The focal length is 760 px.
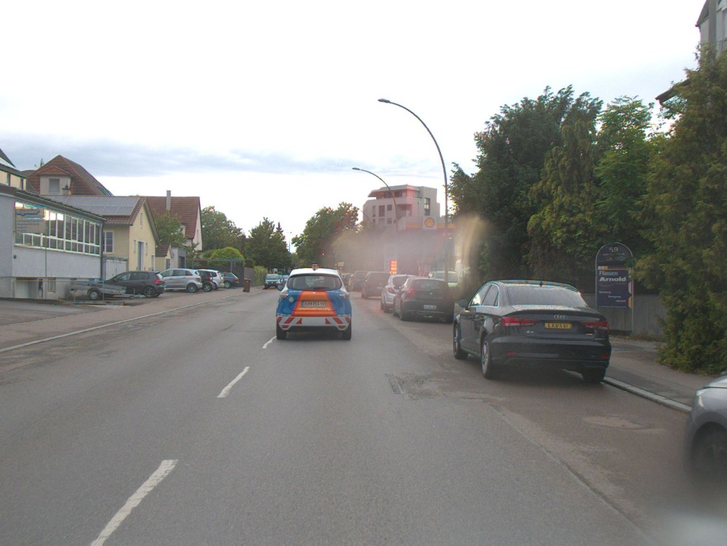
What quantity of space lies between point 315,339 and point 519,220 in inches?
398

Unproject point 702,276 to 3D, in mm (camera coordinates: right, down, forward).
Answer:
(5243, 46, 11885)

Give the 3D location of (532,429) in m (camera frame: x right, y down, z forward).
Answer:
(1.65, 1.45, 7.45)

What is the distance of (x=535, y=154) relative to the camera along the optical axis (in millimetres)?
24869

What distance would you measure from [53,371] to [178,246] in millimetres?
68364

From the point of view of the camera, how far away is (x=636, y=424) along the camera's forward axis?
26.2ft

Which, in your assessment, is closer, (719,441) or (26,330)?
(719,441)

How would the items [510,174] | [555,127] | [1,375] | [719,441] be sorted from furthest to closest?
[510,174] > [555,127] > [1,375] > [719,441]

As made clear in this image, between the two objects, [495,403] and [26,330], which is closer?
[495,403]

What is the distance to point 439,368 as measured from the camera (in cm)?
1200

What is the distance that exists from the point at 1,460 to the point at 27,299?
25.4 meters

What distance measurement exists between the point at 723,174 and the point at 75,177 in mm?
70210

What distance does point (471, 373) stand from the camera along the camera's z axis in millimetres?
11428

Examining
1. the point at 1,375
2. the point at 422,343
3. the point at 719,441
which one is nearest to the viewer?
the point at 719,441

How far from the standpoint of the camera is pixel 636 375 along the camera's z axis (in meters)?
11.4

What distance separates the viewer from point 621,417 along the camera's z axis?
327 inches

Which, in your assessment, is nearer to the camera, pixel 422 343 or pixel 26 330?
pixel 422 343

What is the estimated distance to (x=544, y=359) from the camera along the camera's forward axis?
1056 cm

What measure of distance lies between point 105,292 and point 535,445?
120ft

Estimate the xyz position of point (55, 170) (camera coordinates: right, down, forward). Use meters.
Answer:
(-29.31, -9.25, 71.66)

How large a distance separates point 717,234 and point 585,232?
9711 millimetres

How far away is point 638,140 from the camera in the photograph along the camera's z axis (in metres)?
19.8

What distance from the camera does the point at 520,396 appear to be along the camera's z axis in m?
9.38
